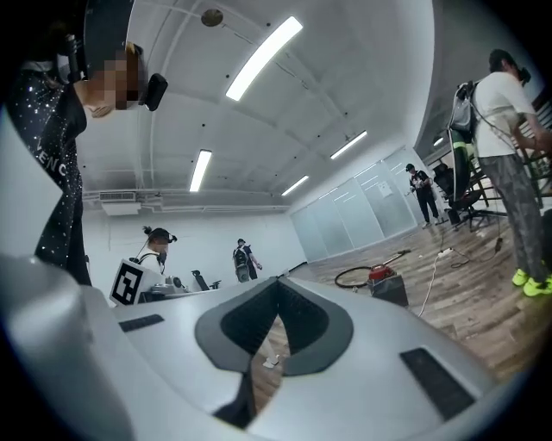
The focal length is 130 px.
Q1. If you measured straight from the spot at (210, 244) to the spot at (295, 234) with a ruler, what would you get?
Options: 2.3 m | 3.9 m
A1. 3.9 m

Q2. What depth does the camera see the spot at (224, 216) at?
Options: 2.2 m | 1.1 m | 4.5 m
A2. 4.5 m

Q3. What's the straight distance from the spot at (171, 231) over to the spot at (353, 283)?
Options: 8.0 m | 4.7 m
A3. 4.7 m

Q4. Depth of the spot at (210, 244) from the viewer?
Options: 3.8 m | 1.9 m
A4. 3.8 m

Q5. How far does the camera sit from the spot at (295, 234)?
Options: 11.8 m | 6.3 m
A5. 6.3 m

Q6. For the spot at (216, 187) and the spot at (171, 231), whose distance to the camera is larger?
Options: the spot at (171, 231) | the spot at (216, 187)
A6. the spot at (216, 187)

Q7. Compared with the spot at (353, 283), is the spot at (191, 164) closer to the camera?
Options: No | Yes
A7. No

